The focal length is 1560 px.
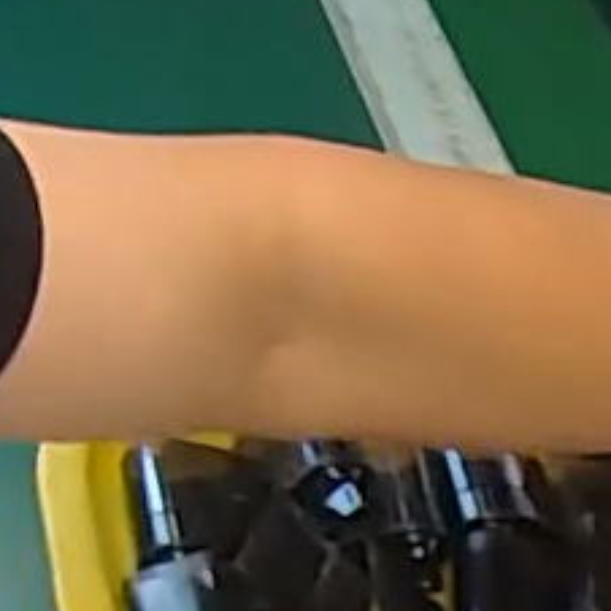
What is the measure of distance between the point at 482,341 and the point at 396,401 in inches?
1.03

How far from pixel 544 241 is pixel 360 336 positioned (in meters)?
0.053

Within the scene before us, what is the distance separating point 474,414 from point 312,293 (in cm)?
5.8

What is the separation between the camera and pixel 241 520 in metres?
0.466

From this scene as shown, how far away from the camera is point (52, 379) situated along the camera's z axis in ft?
1.167

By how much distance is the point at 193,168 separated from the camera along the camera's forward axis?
36.7cm

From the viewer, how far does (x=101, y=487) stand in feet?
1.554

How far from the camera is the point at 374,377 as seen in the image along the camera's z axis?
0.387 metres

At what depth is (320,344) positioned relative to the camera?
37.8cm

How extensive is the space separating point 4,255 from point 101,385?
0.050m

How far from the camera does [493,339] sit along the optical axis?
15.34 inches

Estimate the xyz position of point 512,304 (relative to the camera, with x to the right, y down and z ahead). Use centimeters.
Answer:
(5.1, 0.0, 38.8)

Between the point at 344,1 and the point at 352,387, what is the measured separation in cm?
39.6

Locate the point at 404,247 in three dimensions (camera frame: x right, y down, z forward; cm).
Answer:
(2.4, -1.4, 37.6)

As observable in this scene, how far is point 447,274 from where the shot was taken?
381mm

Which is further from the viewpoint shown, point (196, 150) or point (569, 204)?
point (569, 204)

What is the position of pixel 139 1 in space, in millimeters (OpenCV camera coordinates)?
(-80, -147, 742)

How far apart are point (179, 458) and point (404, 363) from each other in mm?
138

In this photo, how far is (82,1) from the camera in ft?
2.432

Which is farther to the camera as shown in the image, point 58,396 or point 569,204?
point 569,204
